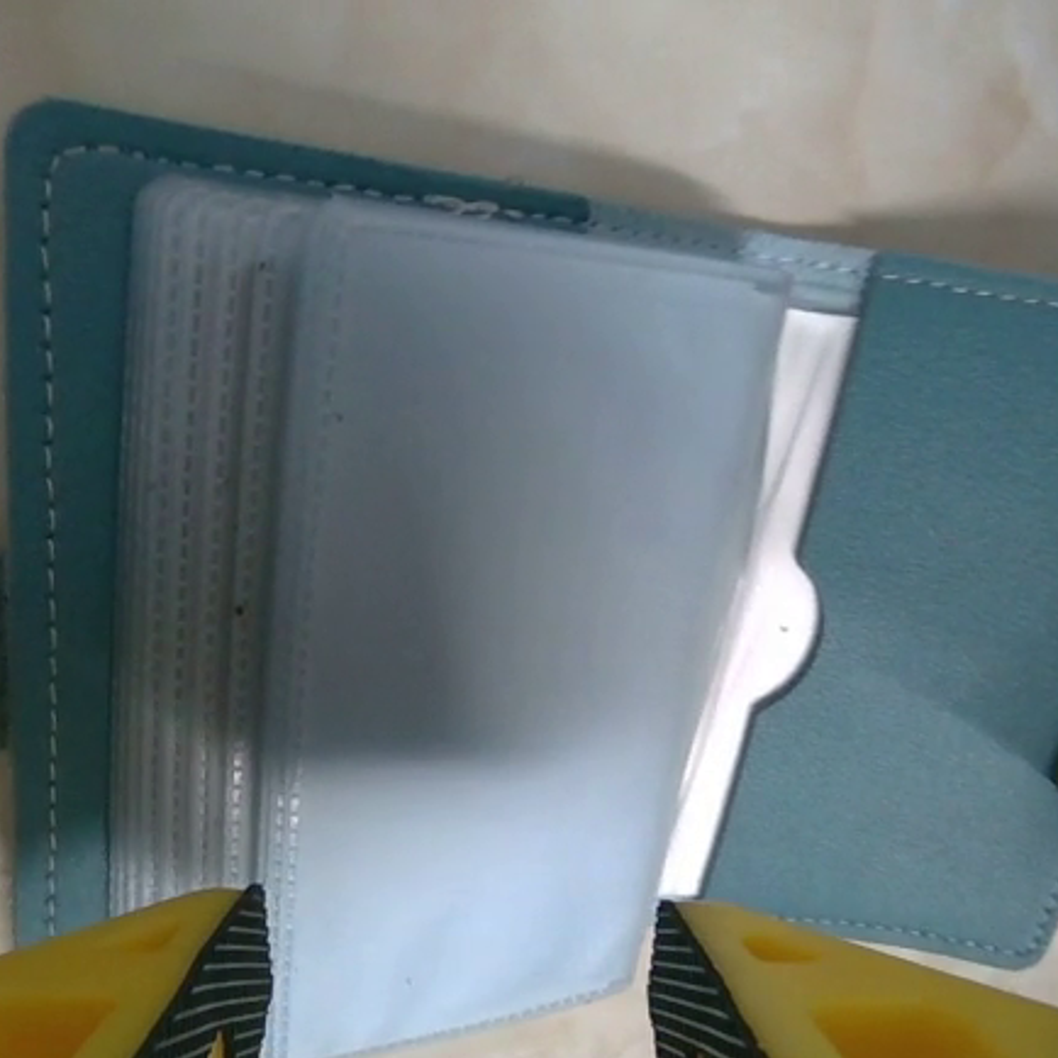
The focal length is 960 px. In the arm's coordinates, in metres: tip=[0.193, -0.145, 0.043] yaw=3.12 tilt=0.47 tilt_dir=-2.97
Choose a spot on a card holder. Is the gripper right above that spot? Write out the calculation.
Card holder: pixel (447, 452)
Spot straight below the gripper: (395, 848)
Offset right in the picture ≈ 0.006 m
Offset up in the picture ≈ 0.044 m
Picture right, in the arm's axes = (cos(yaw), sin(yaw)) = (cos(3.12), sin(3.12)) = (-1.000, 0.022)
Picture up, in the arm's axes = (-sin(yaw), cos(yaw)) = (-0.022, -1.000)
Move = offset right × picture right + offset up × picture up = 0.006 × (-1.000, 0.022) + 0.044 × (-0.022, -1.000) = (-0.007, -0.044) m
New position = tip + move = (0.193, -0.145) + (-0.007, -0.044) = (0.186, -0.189) m
Distance to move = √((-0.007)² + (-0.044)²) = 0.045 m
Lined up (within 0.02 m)? 0.045 ≥ 0.02, so no
